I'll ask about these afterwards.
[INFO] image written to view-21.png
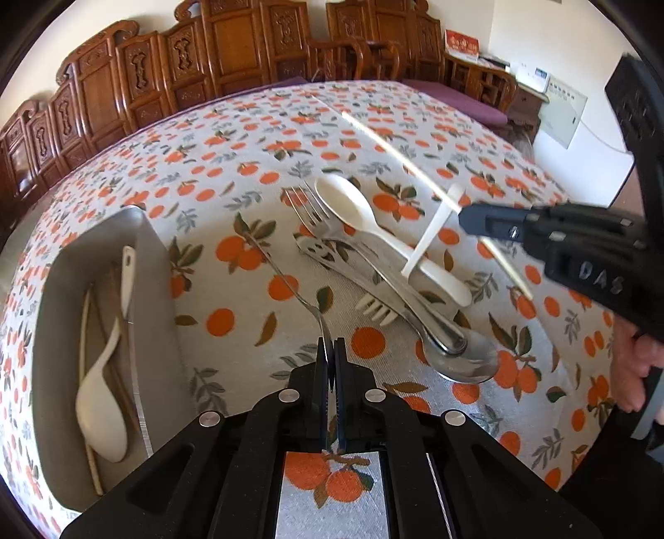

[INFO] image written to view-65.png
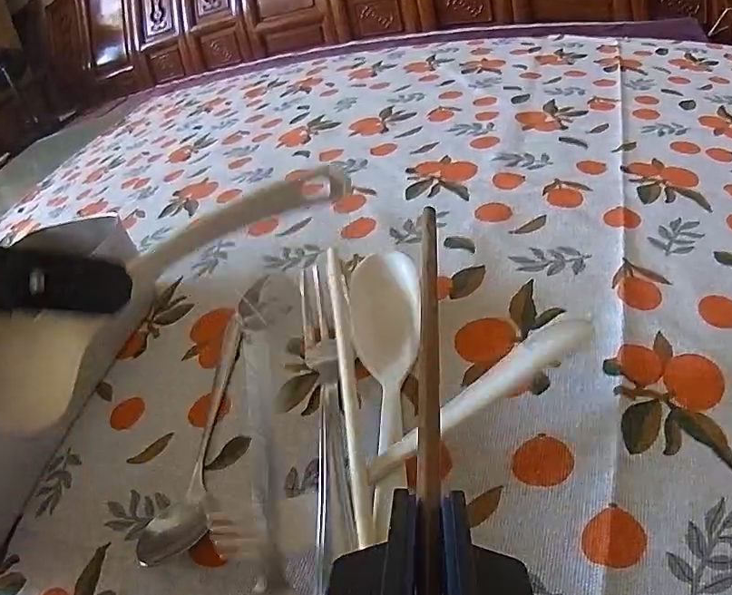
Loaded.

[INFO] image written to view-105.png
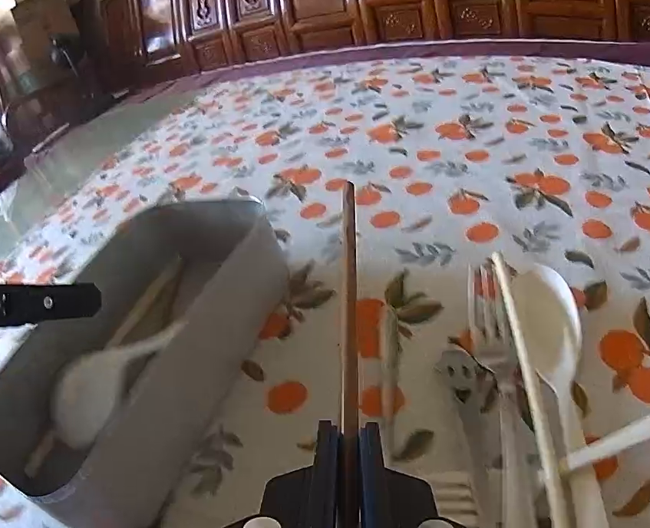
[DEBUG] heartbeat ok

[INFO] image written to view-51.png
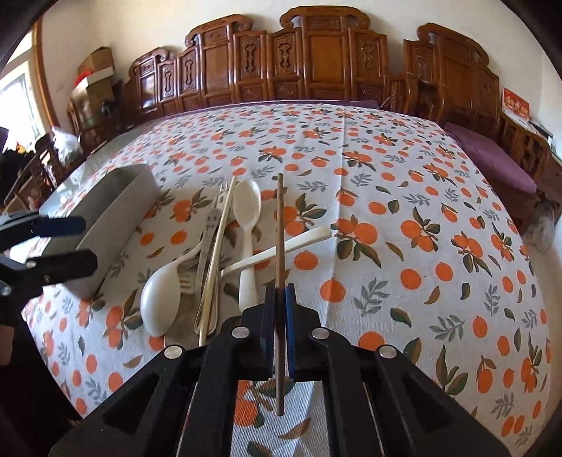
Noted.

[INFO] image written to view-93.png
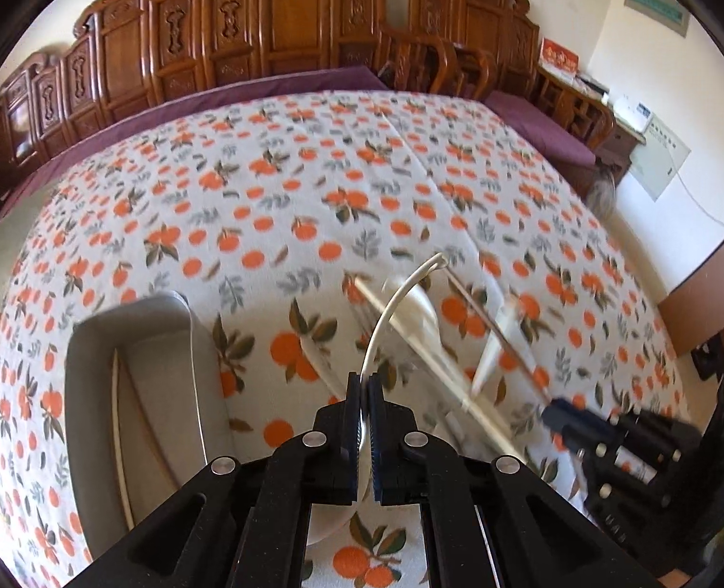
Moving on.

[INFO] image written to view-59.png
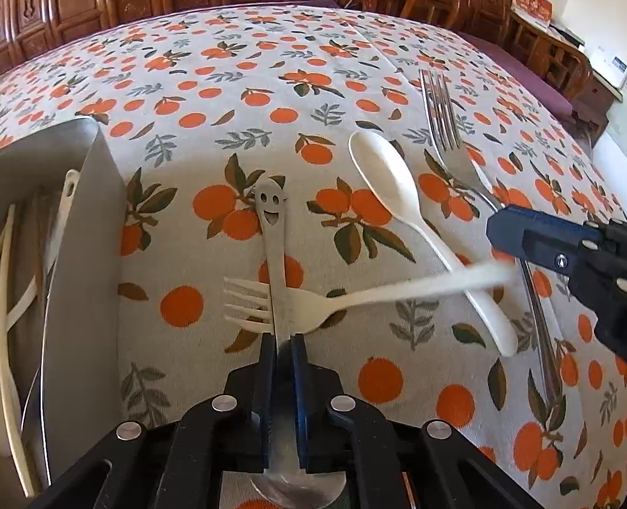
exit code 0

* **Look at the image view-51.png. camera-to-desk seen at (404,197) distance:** 23.5 cm
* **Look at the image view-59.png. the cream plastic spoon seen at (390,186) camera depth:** 17.9 cm
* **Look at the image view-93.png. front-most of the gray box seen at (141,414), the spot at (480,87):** the gray box seen at (141,414)
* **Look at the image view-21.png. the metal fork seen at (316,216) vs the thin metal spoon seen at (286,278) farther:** the metal fork
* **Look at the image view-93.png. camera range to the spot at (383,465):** 6.9 cm
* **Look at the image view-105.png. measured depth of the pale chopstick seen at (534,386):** 18.9 cm
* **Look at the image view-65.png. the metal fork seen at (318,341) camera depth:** 24.8 cm
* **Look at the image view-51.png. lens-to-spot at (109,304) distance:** 16.9 cm
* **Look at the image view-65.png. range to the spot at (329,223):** 33.3 cm
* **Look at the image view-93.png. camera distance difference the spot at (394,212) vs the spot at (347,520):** 15.0 cm
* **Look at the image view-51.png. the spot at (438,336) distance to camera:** 12.3 cm
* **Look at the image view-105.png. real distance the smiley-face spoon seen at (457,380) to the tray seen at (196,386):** 12.5 cm
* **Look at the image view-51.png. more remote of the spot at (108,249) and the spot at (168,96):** the spot at (168,96)
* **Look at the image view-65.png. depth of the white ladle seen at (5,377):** 14.5 cm
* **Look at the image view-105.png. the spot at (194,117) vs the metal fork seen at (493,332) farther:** the spot at (194,117)
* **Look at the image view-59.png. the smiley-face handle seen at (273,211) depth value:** 16.6 cm
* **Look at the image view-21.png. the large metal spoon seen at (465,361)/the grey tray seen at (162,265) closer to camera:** the large metal spoon
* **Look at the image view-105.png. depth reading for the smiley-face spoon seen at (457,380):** 21.0 cm
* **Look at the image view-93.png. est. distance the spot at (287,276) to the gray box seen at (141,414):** 17.1 cm
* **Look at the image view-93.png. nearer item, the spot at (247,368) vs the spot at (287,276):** the spot at (247,368)
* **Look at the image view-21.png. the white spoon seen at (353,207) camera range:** 20.5 cm
